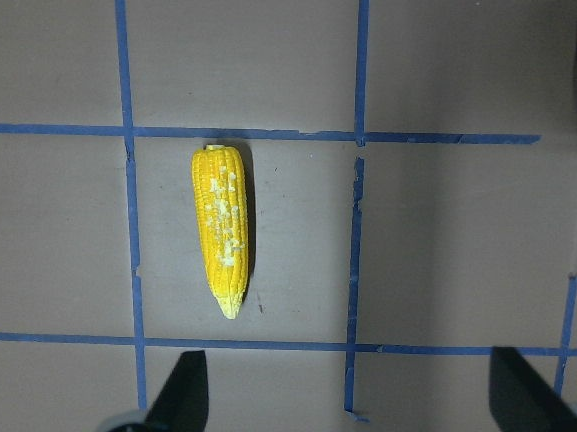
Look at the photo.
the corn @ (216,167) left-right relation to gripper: Left.
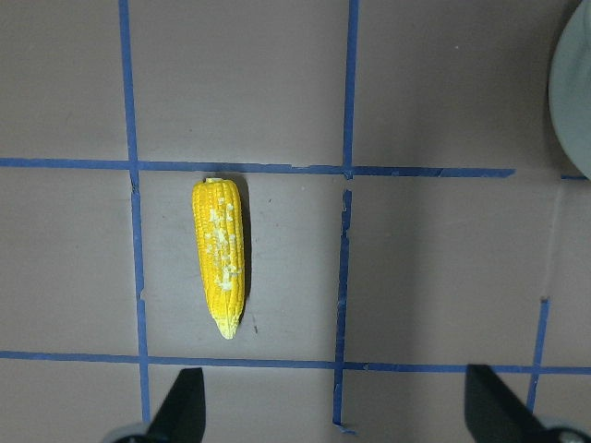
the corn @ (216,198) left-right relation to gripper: Left.
